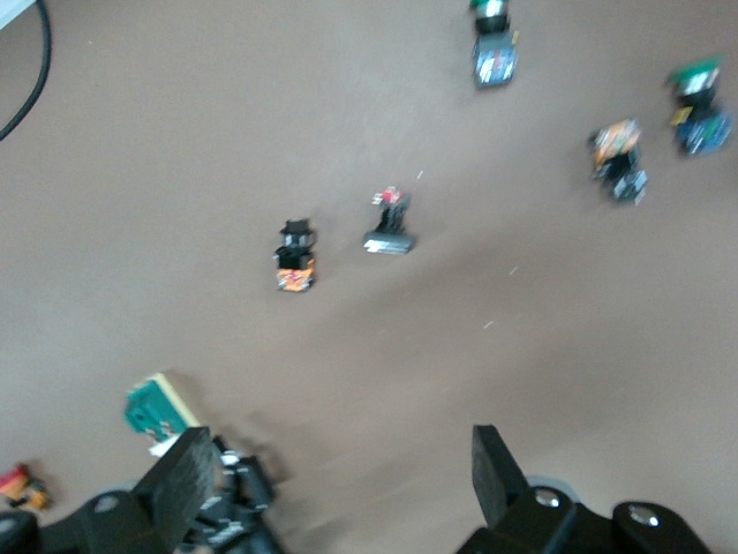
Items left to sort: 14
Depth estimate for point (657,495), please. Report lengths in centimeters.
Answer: 54
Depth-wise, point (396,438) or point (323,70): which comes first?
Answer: point (323,70)
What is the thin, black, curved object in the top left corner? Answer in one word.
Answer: Cable
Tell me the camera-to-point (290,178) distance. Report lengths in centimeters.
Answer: 49
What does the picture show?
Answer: Several small, colourful, blurry objects are scattered on a plain greyish-brown surface, with black gripper fingers at the bottom and a black cable in a corner.
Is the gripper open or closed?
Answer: It is open.
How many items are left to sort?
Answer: There are 14 items left to sort.
